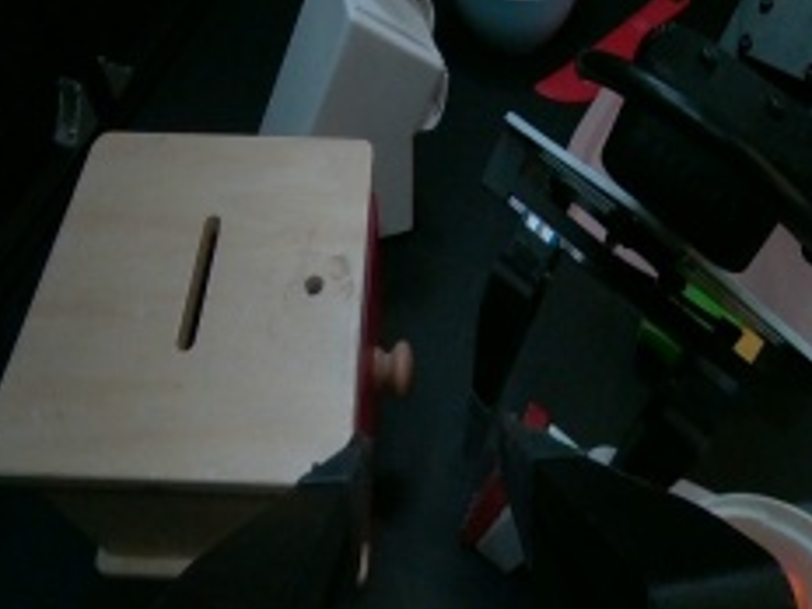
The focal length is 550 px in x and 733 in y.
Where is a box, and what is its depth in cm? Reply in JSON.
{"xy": [173, 400], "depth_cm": 22.4}
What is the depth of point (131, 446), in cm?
21.6
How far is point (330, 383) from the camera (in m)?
0.227
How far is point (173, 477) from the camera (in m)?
0.212
